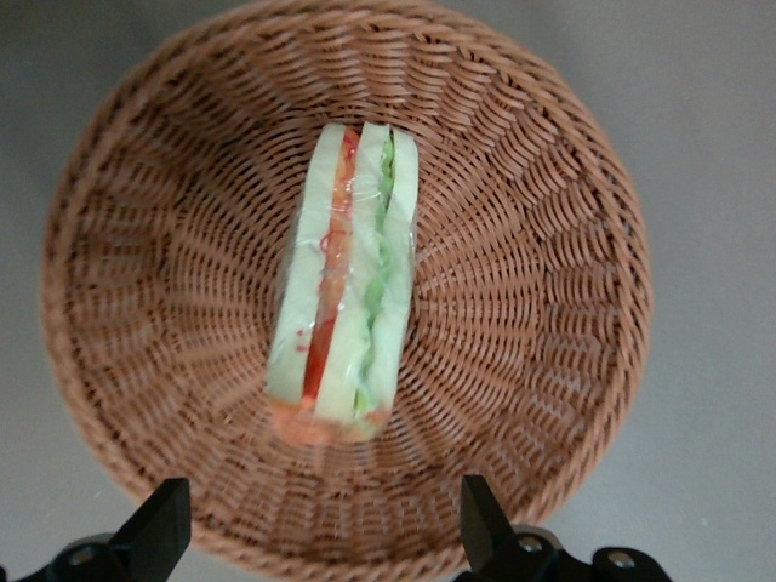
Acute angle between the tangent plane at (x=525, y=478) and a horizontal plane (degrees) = 55
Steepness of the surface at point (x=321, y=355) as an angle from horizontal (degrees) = 14
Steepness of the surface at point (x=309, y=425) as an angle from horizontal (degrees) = 29
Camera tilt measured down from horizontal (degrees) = 81
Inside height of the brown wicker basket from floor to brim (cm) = 4
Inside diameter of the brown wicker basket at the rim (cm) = 27
